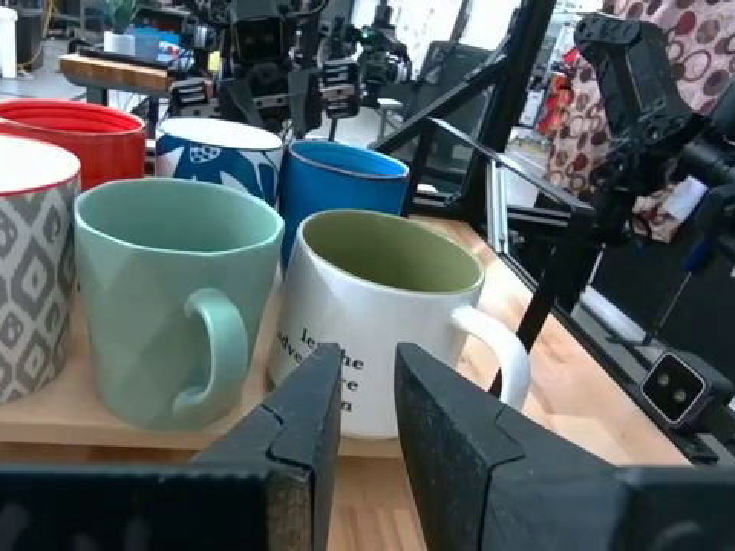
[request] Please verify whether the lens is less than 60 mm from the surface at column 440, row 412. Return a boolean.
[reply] False
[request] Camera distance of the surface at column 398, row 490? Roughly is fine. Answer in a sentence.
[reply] Along the camera's viewing axis, the surface at column 398, row 490 is 287 mm out.
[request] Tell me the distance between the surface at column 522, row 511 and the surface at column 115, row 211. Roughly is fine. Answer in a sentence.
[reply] As the crow flies, the surface at column 522, row 511 to the surface at column 115, row 211 is 225 mm.
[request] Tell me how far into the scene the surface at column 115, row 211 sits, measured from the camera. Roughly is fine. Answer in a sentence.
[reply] From the lens, the surface at column 115, row 211 is about 225 mm away.
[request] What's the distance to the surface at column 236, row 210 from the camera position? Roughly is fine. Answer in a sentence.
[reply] Seen from the camera, the surface at column 236, row 210 lies at a depth of 248 mm.
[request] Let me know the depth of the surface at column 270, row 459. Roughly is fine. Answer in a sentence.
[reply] The picture puts the surface at column 270, row 459 at a depth of 58 mm.
